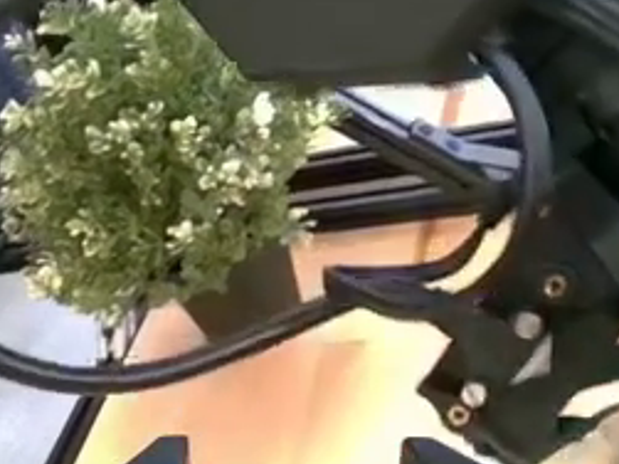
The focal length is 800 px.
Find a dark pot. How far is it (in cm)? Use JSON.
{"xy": [262, 282], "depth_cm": 45.4}
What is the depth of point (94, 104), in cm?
36.5
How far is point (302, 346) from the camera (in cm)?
47.3
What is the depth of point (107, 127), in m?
0.36
